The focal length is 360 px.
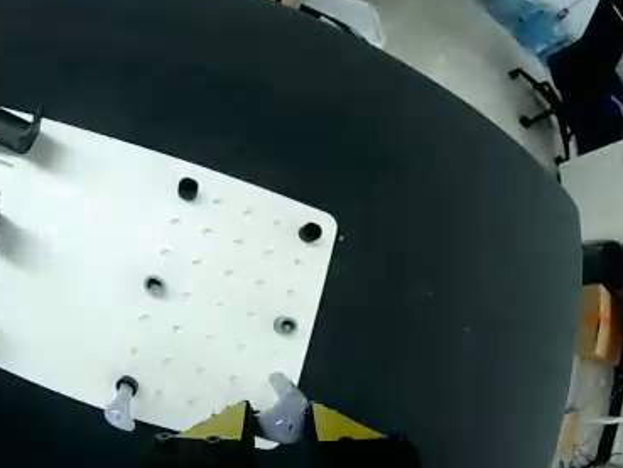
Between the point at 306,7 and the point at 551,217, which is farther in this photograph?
the point at 306,7

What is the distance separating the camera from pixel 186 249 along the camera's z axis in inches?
7.88

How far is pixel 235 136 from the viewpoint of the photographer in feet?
0.776

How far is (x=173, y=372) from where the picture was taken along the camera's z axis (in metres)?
0.181

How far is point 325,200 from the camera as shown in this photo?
9.90 inches

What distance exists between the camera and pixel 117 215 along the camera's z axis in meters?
0.188

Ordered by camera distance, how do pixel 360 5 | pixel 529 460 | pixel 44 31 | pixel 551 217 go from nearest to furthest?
pixel 44 31 < pixel 529 460 < pixel 551 217 < pixel 360 5

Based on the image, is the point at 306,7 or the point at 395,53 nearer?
the point at 306,7

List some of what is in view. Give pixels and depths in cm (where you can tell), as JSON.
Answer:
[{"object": "white board", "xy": [73, 254], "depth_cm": 17.3}, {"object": "earbud", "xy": [284, 404]}]

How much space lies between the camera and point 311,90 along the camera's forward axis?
27.0 cm

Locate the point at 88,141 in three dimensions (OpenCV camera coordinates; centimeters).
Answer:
(-13.9, -6.3, 18.9)

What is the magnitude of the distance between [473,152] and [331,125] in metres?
0.161

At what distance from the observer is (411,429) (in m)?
0.240

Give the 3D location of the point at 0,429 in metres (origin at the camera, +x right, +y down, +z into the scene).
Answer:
(-0.194, 0.119, 0.133)

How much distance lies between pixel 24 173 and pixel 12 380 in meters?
0.132

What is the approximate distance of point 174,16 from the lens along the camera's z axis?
24.2 cm

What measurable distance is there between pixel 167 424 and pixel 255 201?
147 mm

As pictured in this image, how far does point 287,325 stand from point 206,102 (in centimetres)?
16.3
